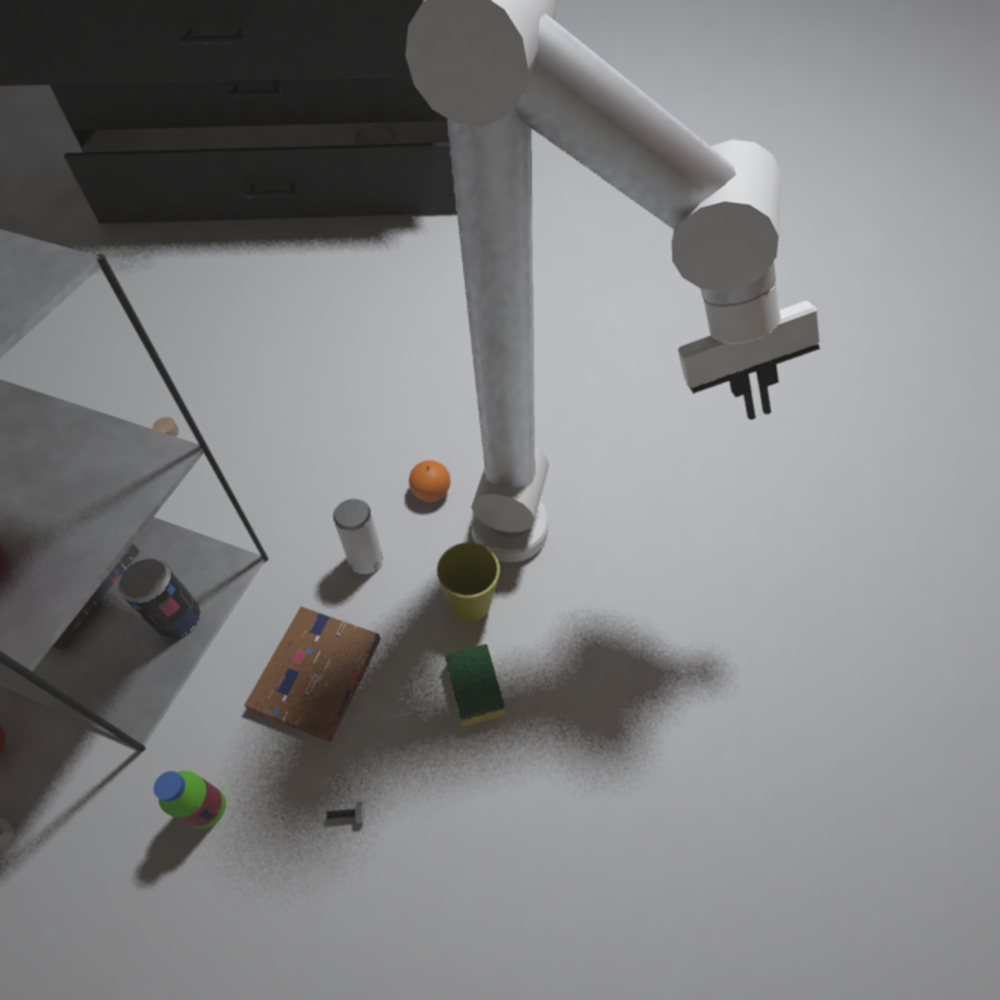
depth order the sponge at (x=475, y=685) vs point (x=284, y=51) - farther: point (x=284, y=51)
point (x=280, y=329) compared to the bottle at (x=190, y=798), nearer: the bottle at (x=190, y=798)
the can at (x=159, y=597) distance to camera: 0.909 metres
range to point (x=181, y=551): 1.077 metres
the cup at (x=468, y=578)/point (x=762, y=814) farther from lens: the cup at (x=468, y=578)
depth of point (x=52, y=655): 0.981 metres
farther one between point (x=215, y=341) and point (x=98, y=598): point (x=215, y=341)
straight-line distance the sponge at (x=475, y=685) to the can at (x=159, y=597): 0.428 metres
